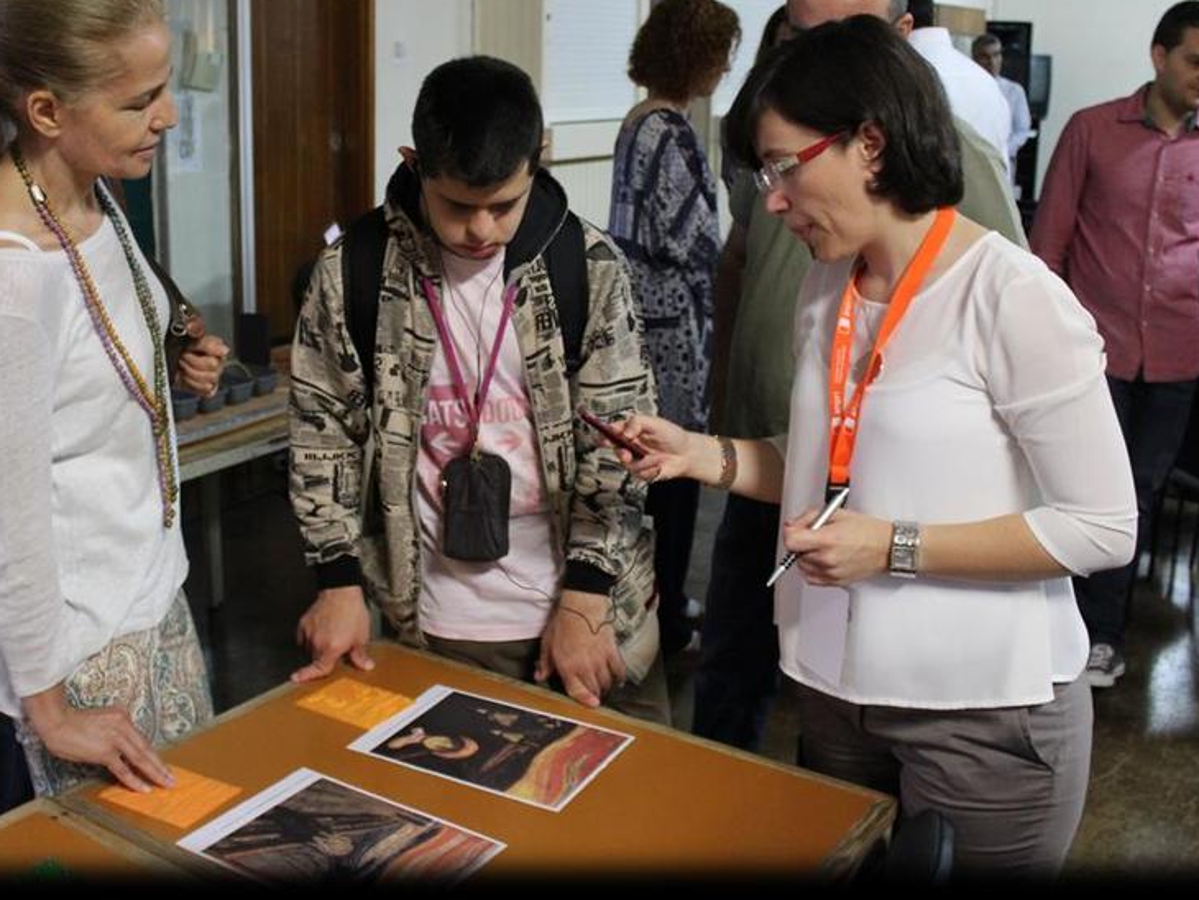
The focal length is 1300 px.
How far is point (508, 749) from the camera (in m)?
1.423
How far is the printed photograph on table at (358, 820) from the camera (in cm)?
125.0
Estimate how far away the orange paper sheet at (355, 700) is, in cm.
152.1
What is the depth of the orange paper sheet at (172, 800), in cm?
132.0
